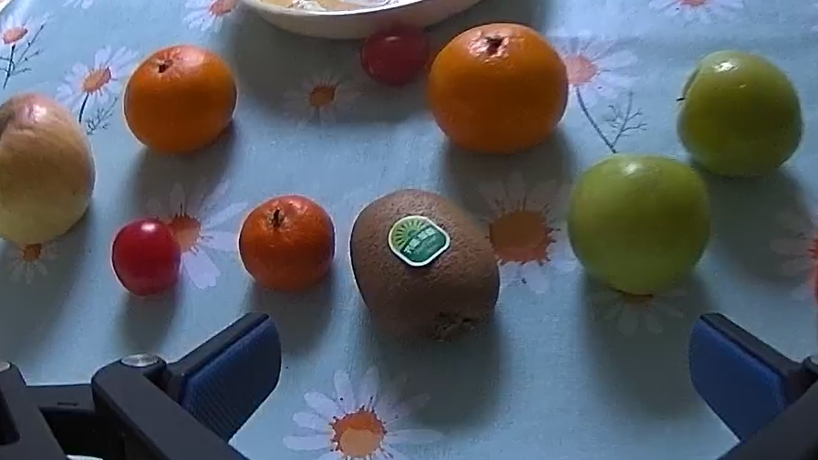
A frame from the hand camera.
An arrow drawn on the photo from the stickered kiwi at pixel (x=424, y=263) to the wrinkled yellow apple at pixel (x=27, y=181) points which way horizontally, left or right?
Left
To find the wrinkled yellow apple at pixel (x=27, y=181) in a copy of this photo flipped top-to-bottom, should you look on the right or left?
Left
